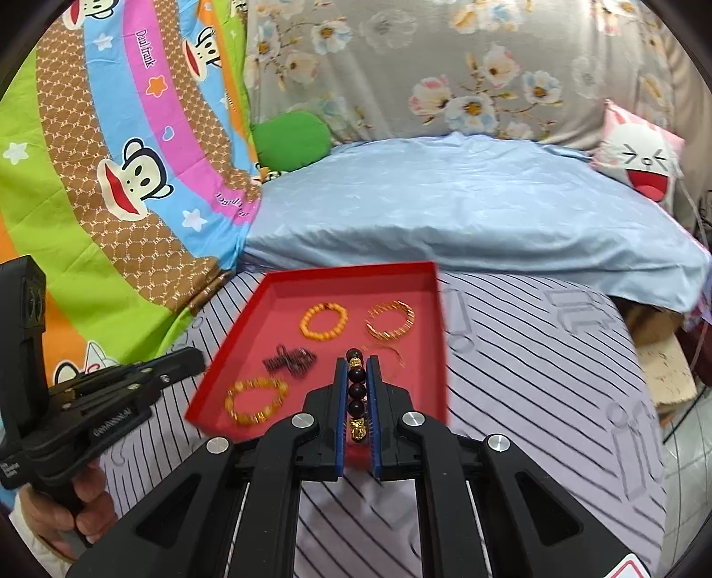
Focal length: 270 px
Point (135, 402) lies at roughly 10 centimetres from the camera.
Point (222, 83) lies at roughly 60 centimetres from the camera.
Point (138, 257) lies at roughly 40 centimetres from the camera.
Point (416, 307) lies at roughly 34 centimetres from the camera.
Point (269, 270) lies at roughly 58 centimetres from the camera.
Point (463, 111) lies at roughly 86 centimetres from the camera.
